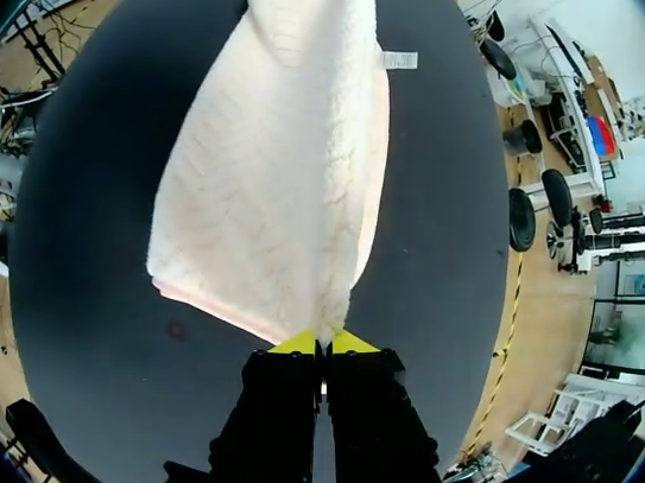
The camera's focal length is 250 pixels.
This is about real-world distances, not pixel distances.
What's the straight distance from point <492, 180> over to point <233, 255>?
Close to 347mm.
What's the straight distance from point <147, 294> over to point <482, 86>?
Close to 565mm.
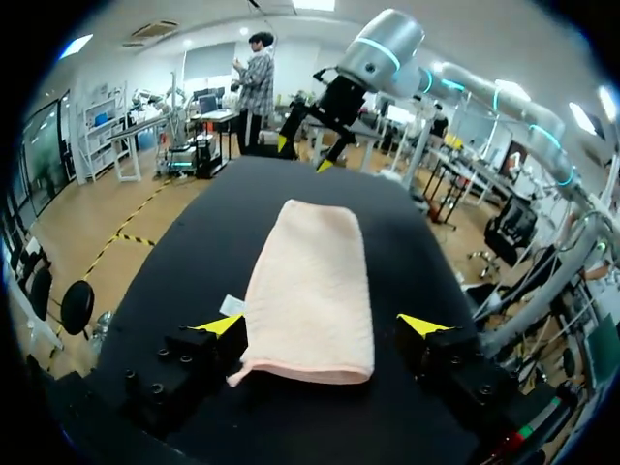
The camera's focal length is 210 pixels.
What's the straight distance from point <370, 201> over to point <303, 145>?
Close to 2877mm.
What's the straight distance from point <405, 113> over to point <164, 308>?
Close to 4215mm.
